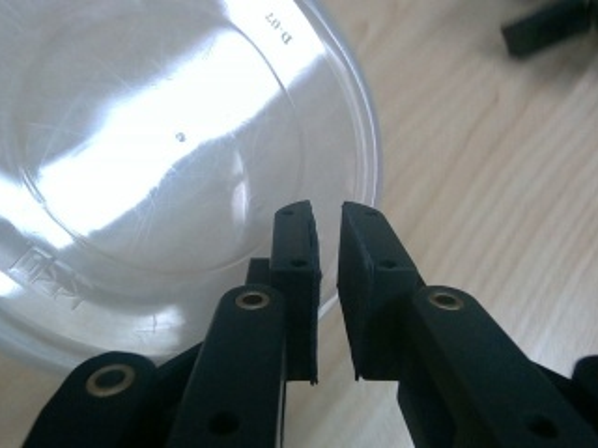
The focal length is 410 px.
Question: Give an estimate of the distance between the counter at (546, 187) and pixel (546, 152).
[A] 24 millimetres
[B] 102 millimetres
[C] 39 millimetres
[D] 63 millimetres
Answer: A

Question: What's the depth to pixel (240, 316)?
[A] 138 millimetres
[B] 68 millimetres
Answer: B

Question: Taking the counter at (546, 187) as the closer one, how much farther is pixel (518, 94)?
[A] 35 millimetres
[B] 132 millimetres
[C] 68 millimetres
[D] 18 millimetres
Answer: A

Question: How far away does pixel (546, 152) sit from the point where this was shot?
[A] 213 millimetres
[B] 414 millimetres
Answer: A

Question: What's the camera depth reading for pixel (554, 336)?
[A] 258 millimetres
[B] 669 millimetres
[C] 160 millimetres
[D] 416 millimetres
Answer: C

